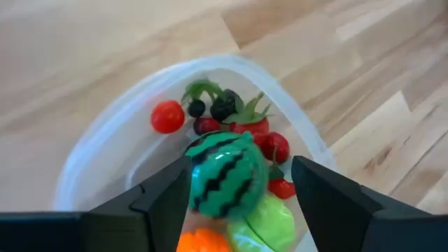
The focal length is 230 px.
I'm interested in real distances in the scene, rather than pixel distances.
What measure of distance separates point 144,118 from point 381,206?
159 millimetres

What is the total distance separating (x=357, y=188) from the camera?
0.073 metres

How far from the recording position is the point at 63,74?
162 millimetres

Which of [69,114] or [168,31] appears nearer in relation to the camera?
[69,114]

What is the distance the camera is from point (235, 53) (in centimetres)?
20.6

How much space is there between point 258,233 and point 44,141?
0.523 feet

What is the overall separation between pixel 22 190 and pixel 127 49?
0.121m

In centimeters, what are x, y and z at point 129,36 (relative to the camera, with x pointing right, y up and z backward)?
(-7.6, 7.3, -17.8)

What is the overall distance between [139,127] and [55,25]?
93 mm

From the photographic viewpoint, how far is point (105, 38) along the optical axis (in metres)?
0.172

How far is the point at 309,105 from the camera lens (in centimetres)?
22.9

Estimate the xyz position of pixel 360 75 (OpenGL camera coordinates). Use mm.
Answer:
(152, 59, -254)

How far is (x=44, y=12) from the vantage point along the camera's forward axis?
0.160 meters

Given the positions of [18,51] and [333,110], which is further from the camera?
[333,110]

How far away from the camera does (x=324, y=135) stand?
0.233 metres

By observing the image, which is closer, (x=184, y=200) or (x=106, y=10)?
(x=184, y=200)

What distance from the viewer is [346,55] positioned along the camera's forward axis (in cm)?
24.9
